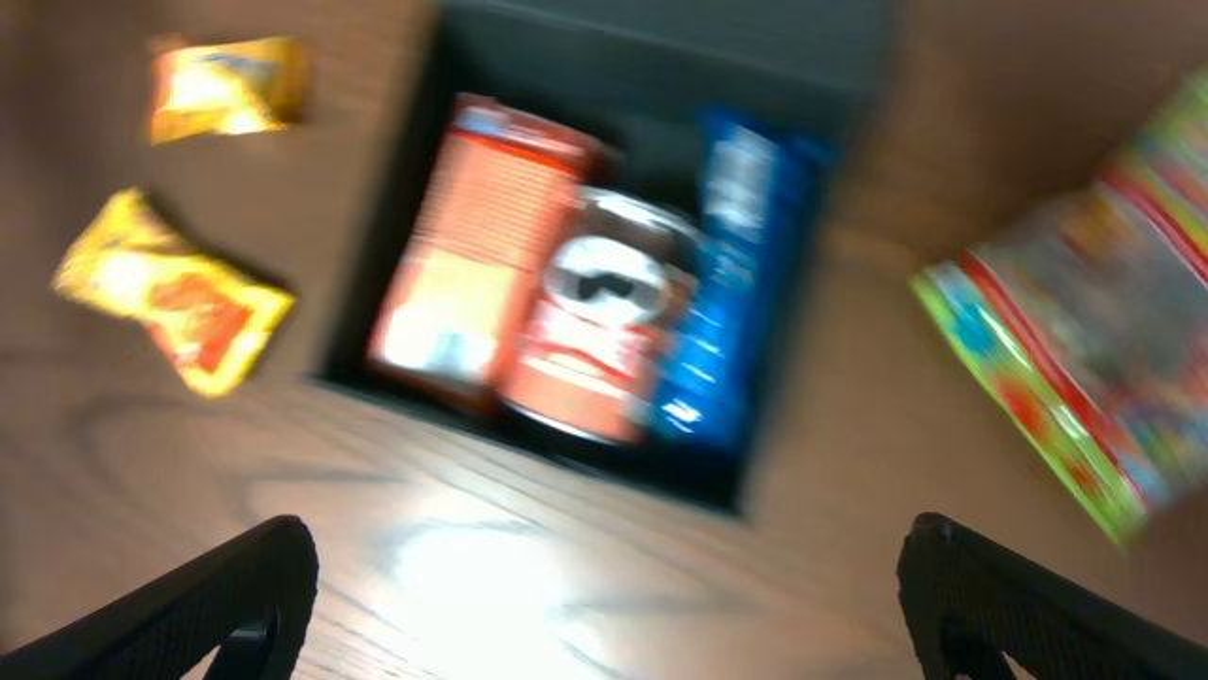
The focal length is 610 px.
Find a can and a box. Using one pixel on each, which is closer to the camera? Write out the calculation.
Can: at (618, 280), depth ≈ 26.0 cm
Box: at (610, 82), depth ≈ 29.5 cm
Depths: 26.0 < 29.5
Closer: can
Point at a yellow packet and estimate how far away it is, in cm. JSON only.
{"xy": [133, 272], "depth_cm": 33.5}
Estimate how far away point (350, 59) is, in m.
0.36
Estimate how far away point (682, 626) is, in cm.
31.3
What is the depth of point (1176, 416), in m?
0.27
